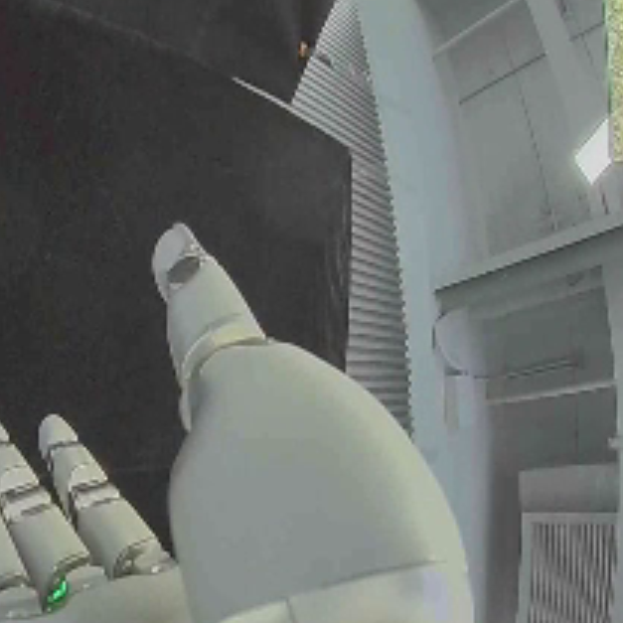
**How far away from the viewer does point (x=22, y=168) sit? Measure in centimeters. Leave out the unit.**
58.9

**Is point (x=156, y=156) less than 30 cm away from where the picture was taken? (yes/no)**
no

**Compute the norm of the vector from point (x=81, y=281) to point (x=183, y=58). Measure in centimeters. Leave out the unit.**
51.0

